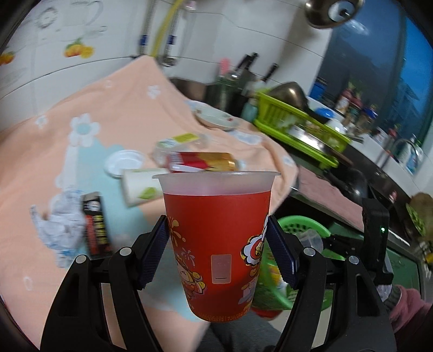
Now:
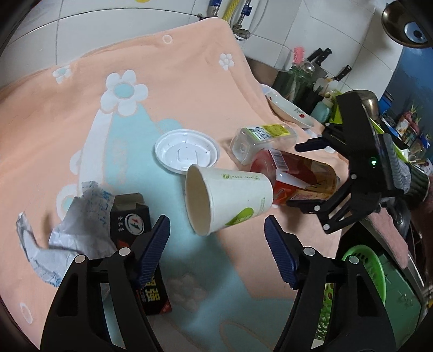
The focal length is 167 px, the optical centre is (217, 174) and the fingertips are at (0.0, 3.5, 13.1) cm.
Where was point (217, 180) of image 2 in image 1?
[131, 174]
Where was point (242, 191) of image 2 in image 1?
[145, 178]
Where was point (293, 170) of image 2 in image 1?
[188, 162]
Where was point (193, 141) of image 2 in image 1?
[129, 156]
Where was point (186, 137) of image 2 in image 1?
[125, 155]
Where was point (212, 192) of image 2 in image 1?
[127, 180]
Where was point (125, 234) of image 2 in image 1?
[89, 211]
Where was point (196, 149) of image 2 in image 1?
[131, 161]
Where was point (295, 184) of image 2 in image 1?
[188, 170]
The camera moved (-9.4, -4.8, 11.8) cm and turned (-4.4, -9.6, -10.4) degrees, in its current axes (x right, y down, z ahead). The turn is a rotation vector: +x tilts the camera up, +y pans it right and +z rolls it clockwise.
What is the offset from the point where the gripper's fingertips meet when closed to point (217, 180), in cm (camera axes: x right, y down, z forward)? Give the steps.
Same point in image 1: (131, 174)
Lens distortion: too large to triangulate
Depth by eye: about 15.1 cm
Right of the camera = (x - centre x) * depth / focal length = (217 - 217) * 15.1 / 167 = 0.0 cm
Down from the camera = (y - centre y) * depth / focal length = (180 - 174) * 15.1 / 167 = 0.5 cm
From the fingertips = (right, down, depth) - fingertips = (0.0, 0.5, 15.1) - (0.0, 3.5, 13.1) = (0.0, -3.0, 2.0) cm
Would the fingertips close on that exact spot? no
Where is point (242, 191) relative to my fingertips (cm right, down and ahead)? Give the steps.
Same point in image 1: (145, 178)
Lens distortion: too large to triangulate
Depth by eye: about 15.8 cm
Right of the camera = (x - centre x) * depth / focal length = (242 - 217) * 15.8 / 167 = 2.4 cm
Down from the camera = (y - centre y) * depth / focal length = (191 - 174) * 15.8 / 167 = 1.6 cm
From the fingertips = (right, down, depth) - fingertips = (2.4, 1.6, 15.8) - (0.0, 3.5, 13.1) = (2.4, -1.9, 2.7) cm
Would the fingertips close on that exact spot? no
